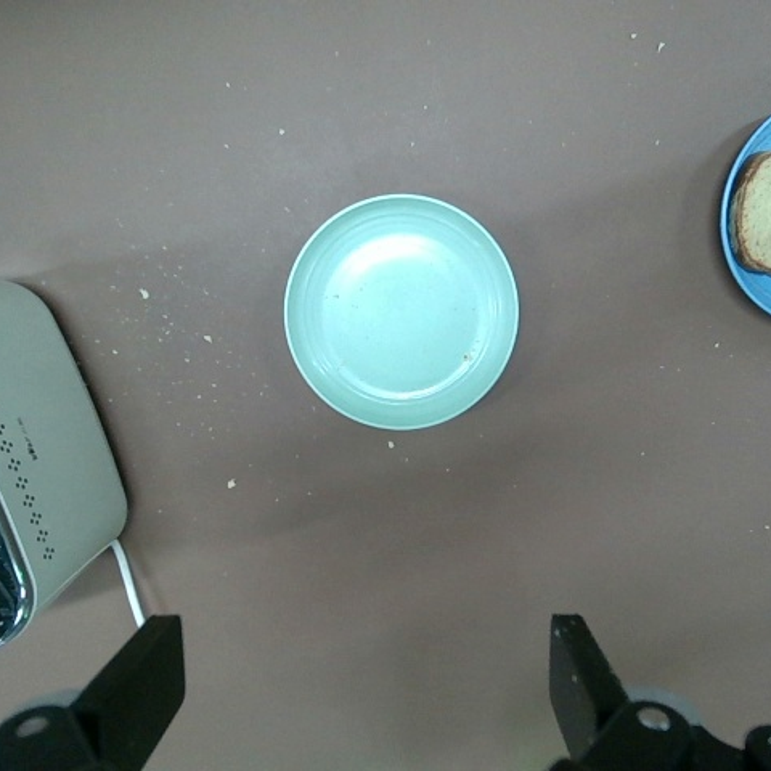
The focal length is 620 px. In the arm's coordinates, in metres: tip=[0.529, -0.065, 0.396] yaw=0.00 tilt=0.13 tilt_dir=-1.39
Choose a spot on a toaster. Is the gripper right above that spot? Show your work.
Toaster: pixel (5, 482)
Spot straight below the gripper: (385, 366)
Error right in the picture ~ -0.246 m
Error up in the picture ~ -0.042 m
Picture right, in the arm's axes = (cos(yaw), sin(yaw)) = (cos(0.00), sin(0.00)) = (1.000, 0.000)
Picture up, in the arm's axes = (-sin(yaw), cos(yaw)) = (0.000, 1.000)
Move = error right * picture right + error up * picture up = -0.246 * (1.000, 0.000) + (-0.042) * (0.000, 1.000) = (-0.246, -0.042) m
New position = tip + move = (0.529, -0.065) + (-0.246, -0.042) = (0.283, -0.107) m
Length of the move = sqrt((-0.246)**2 + (-0.042)**2) = 0.250 m
Lined up (within 0.02 m)? 0.250 >= 0.02, so no
